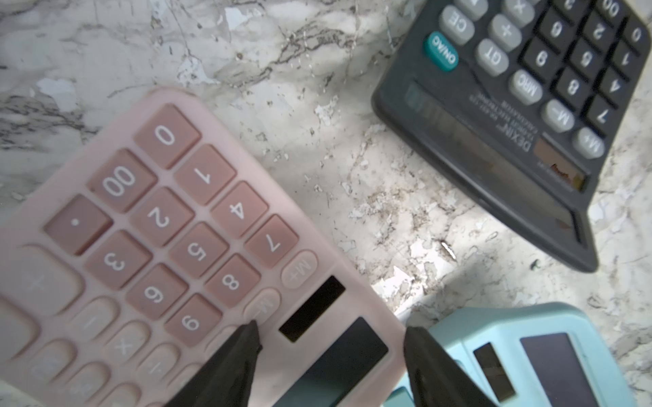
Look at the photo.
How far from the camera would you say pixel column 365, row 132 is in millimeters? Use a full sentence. Seen from the camera, pixel column 365, row 132 lies at a depth of 122 mm.
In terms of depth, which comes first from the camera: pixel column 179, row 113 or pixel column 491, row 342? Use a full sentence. In the comparison between pixel column 179, row 113 and pixel column 491, row 342, the closer to the camera is pixel column 179, row 113.
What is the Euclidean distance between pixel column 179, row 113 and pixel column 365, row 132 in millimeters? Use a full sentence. A string stretched from pixel column 179, row 113 to pixel column 365, row 132 would measure 83 mm.
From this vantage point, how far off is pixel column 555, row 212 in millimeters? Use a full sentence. Relative to the camera, pixel column 555, row 212 sits at a depth of 97 mm.
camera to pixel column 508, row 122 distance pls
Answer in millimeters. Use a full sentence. From where the picture was taken, pixel column 508, row 122 is about 99 mm away.
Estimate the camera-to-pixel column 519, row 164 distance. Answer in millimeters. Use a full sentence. The distance from the camera to pixel column 519, row 164 is 97 mm.
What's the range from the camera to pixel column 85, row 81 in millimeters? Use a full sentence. Relative to the camera, pixel column 85, row 81 sits at a depth of 104 mm.
